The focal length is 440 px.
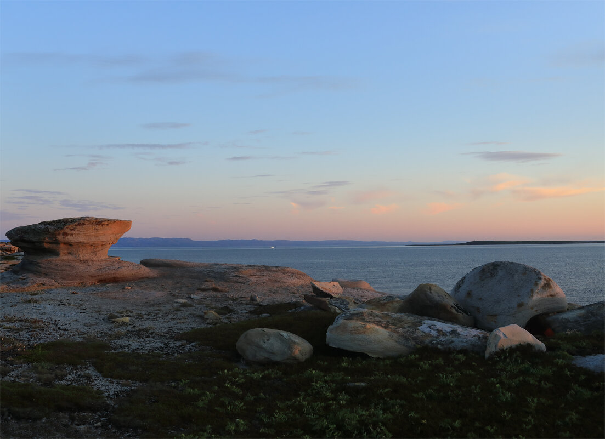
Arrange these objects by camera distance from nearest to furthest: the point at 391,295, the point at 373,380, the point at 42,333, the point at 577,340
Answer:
the point at 373,380 < the point at 577,340 < the point at 42,333 < the point at 391,295

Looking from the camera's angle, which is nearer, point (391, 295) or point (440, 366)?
point (440, 366)

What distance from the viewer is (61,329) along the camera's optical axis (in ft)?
62.3

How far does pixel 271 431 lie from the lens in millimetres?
9375

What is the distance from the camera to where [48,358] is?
45.5ft

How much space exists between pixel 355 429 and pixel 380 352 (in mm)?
5449

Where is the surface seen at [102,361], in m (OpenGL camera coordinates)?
(-6.36, -4.55, -14.01)

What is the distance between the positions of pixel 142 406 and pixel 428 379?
24.4 feet

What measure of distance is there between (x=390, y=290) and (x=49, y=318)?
154 feet

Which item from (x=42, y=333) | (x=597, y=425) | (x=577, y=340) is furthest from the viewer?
(x=42, y=333)

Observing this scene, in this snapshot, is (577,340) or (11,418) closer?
(11,418)

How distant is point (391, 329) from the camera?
15.6 meters

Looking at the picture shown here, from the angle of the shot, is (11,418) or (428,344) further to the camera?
(428,344)

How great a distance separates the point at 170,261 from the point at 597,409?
36.3m

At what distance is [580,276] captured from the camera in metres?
77.8

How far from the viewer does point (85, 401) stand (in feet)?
34.9

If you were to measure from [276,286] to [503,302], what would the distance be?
21659 mm

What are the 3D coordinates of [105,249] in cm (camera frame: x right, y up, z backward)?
(-1539, -231, -3425)

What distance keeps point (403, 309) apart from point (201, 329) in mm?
8995

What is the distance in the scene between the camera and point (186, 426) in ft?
31.9

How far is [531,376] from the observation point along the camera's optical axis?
38.3 ft

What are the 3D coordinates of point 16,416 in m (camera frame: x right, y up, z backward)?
(-6.25, -4.32, -9.62)

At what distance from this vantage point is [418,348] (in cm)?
1477
